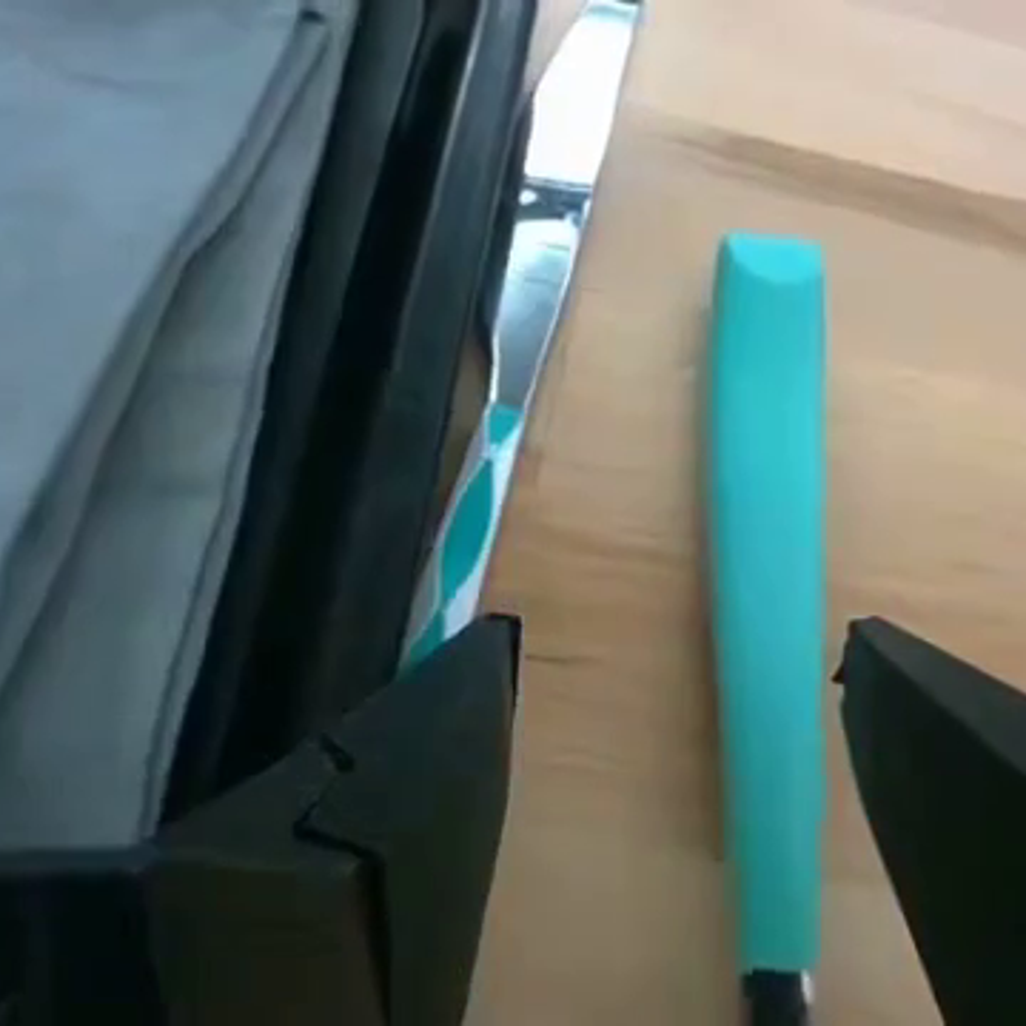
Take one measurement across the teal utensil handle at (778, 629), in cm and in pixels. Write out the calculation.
Actual span ≈ 1.6 cm
Edge pixels: (715, 629), (826, 630)
Span in pixels = √((826 − 715)² + (630 − 629)²) = 111 px
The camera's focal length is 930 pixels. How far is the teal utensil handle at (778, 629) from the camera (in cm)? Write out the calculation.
Depth = focal length × actual span ÷ span in pixels = 930 × 1.6 ÷ 111 = 13.4 cm
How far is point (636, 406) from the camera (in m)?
0.156
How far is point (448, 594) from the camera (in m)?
0.136
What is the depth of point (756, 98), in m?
0.184
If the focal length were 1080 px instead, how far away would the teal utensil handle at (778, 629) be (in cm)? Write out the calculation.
Depth = focal length × actual span ÷ span in pixels = 1080 × 1.6 ÷ 111 = 15.6 cm
